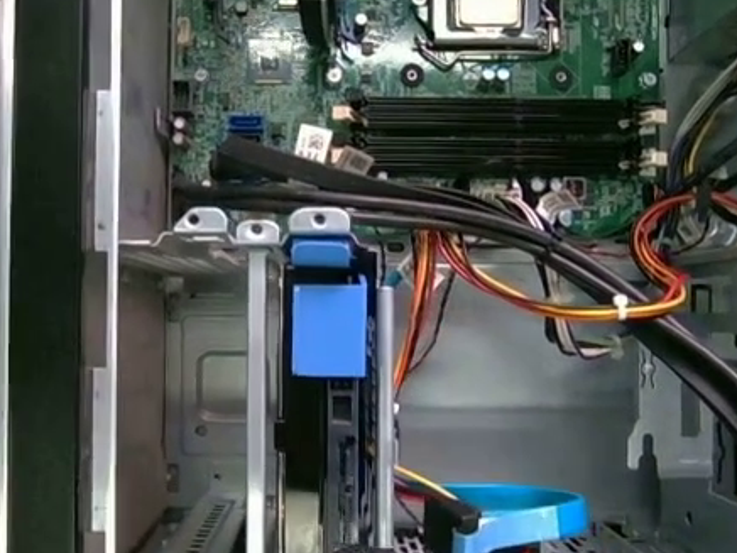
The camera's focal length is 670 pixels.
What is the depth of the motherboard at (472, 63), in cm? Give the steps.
True span ≈ 24.7 cm
Opposite edges: (173, 56), (660, 68)
Span in the image = √((660 − 173)² + (68 − 56)²) = 487 px
Depth = focal length × true span / span in the image = 670 × 24.7 / 487 = 34.0 cm
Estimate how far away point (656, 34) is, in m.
0.338
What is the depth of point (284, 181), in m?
0.272
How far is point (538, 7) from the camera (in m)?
0.334
